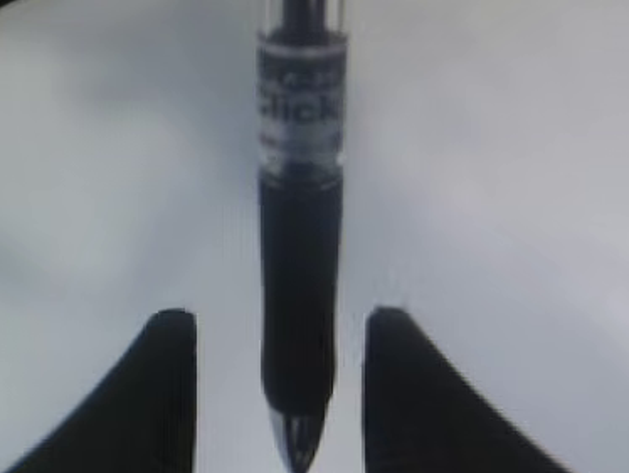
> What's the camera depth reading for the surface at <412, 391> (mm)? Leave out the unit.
96
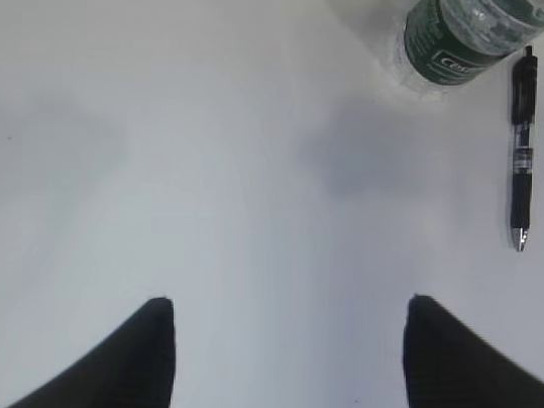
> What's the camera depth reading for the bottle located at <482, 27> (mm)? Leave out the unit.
254
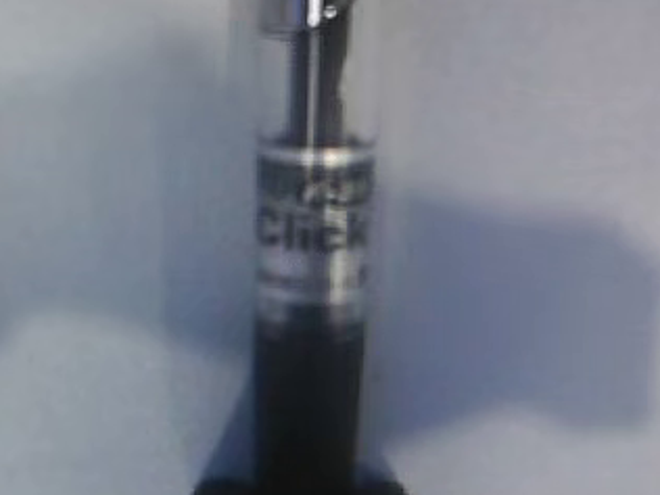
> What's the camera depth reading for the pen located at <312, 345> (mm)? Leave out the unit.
104
